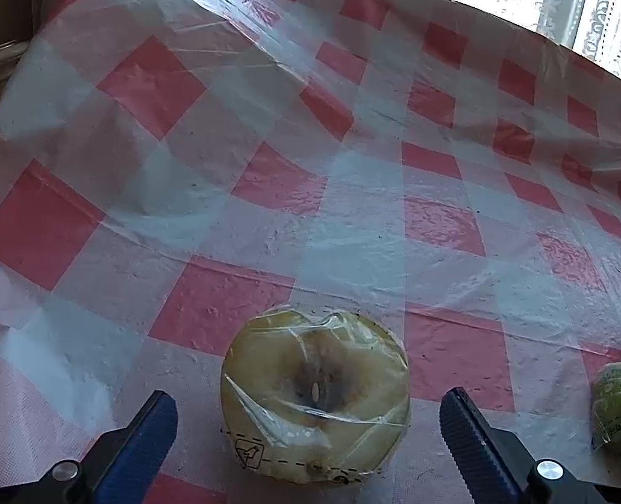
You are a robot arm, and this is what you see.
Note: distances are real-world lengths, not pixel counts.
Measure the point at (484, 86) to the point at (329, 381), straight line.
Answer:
About 46.2 cm.
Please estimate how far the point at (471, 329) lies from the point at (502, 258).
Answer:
About 8.0 cm.
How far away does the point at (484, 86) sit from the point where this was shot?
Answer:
About 41.9 cm.
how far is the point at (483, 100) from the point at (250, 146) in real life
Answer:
About 32.9 cm.
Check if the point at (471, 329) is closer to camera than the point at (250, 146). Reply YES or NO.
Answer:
YES.
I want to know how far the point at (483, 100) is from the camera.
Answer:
About 41.2 cm.
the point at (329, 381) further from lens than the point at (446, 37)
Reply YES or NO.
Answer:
NO.
